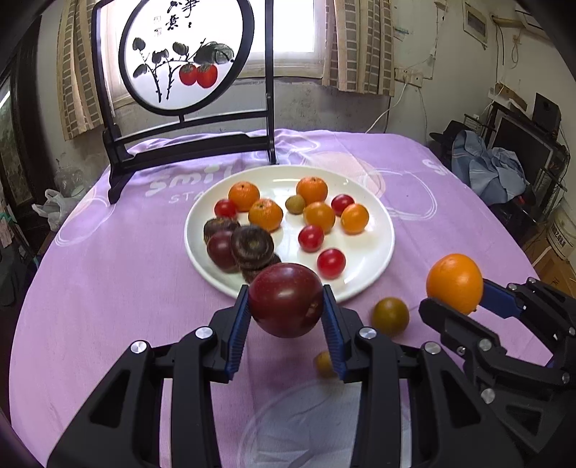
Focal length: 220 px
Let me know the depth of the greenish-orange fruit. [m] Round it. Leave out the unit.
0.17
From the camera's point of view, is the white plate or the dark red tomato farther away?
white plate
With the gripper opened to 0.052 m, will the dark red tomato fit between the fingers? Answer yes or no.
yes
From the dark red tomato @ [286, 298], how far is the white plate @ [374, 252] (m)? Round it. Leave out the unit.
0.18
